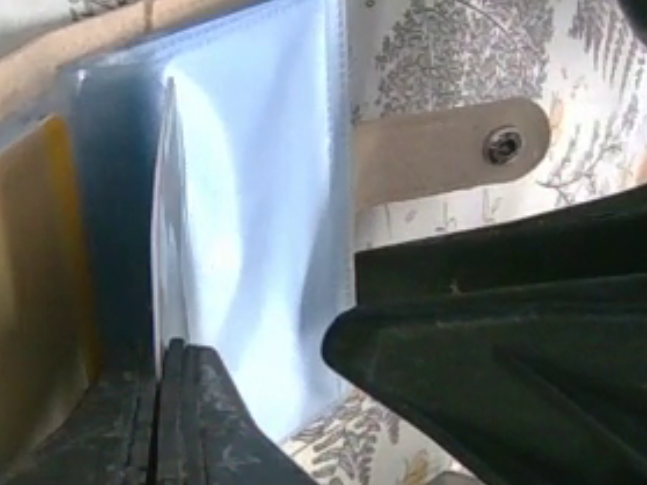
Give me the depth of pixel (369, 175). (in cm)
about 23.8 centimetres

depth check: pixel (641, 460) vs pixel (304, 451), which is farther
pixel (304, 451)

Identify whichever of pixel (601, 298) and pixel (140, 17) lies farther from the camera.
pixel (601, 298)

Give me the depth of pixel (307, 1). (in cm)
about 18.5 centimetres

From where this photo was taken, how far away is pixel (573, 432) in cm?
about 20.3 centimetres

